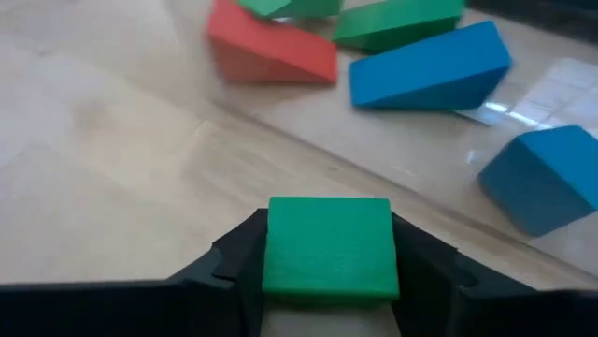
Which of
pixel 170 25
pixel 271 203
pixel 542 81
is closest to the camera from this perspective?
pixel 271 203

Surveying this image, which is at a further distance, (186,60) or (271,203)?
(186,60)

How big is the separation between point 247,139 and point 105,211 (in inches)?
2.42

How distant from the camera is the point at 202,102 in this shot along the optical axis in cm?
14.5

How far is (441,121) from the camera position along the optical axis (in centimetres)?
13.9

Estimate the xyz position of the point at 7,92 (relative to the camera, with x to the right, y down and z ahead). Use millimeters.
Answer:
(-143, -38, 147)

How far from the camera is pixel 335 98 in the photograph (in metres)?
0.145

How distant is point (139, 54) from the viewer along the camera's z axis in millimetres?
162

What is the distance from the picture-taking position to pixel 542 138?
95mm

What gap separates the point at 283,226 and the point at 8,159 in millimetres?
126

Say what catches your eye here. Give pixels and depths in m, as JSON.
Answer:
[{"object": "bin", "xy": [523, 103], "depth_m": 0.143}]

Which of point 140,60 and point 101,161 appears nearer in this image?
point 101,161

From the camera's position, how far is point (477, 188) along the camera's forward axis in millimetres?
121

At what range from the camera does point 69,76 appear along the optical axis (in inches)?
6.04

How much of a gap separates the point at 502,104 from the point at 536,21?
0.258ft

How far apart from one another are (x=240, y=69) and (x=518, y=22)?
163 millimetres

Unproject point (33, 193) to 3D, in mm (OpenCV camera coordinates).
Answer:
(-106, 9, 119)

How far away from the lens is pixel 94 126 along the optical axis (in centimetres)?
13.7
